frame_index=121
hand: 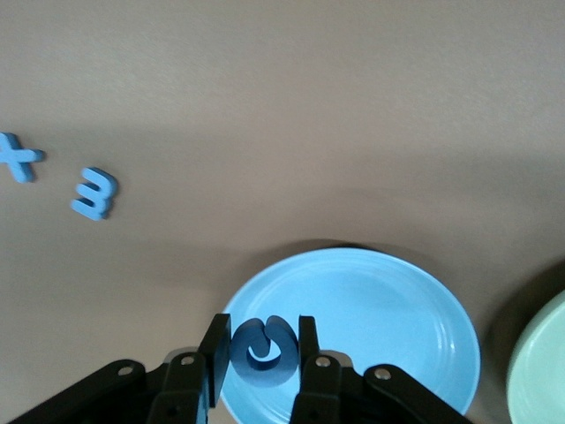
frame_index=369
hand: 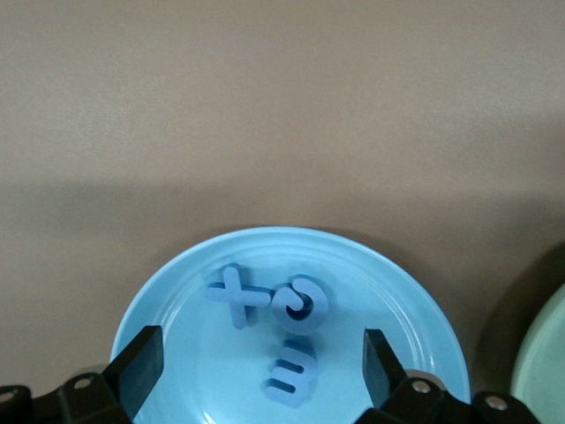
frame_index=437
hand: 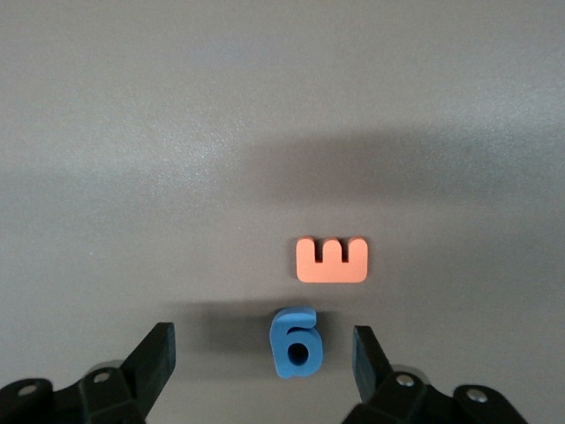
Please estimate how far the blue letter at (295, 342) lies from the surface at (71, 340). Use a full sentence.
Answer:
The estimated distance from the surface at (71, 340) to the blue letter at (295, 342) is 11.6cm.
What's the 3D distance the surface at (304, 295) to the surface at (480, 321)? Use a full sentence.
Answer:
The straight-line distance between the surface at (304, 295) and the surface at (480, 321) is 8.5cm.
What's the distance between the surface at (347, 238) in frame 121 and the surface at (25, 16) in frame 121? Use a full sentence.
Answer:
The distance from the surface at (347, 238) in frame 121 to the surface at (25, 16) in frame 121 is 27.1cm.
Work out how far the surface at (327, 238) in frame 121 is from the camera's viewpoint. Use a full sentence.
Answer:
The image puts the surface at (327, 238) in frame 121 at a depth of 25.5cm.
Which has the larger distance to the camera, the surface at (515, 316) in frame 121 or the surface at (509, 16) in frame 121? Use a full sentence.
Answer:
Between the surface at (509, 16) in frame 121 and the surface at (515, 316) in frame 121, the one that lies farther from the camera is the surface at (515, 316) in frame 121.
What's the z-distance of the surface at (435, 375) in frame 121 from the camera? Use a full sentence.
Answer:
Seen from the camera, the surface at (435, 375) in frame 121 lies at a depth of 26.4cm.
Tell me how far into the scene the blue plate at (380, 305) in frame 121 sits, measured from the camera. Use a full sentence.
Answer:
In camera coordinates, the blue plate at (380, 305) in frame 121 has a depth of 25.8cm.
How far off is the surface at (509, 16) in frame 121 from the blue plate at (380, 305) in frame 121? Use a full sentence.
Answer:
The real-world distance between the blue plate at (380, 305) in frame 121 and the surface at (509, 16) in frame 121 is approximately 20.6cm.
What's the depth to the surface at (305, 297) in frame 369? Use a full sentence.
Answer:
The depth of the surface at (305, 297) in frame 369 is 19.5cm.
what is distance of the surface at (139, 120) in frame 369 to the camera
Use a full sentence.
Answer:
The surface at (139, 120) in frame 369 has a depth from the camera of 19.5cm.
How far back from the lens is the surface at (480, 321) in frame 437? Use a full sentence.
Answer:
In camera coordinates, the surface at (480, 321) in frame 437 has a depth of 16.2cm.
